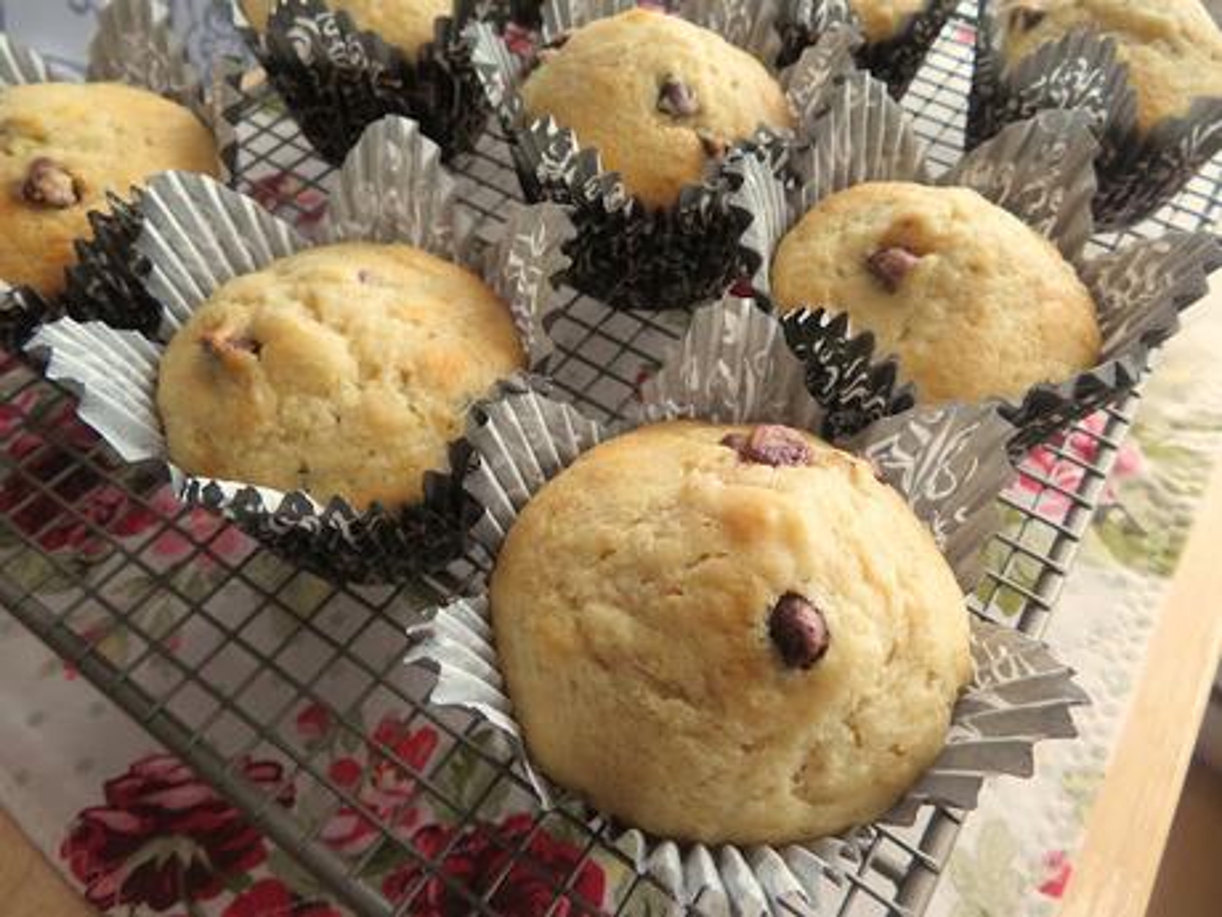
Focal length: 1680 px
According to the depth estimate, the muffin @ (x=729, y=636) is 9 inches from the camera.
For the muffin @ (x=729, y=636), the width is 3 inches.
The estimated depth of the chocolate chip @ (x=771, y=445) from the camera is 10 inches.
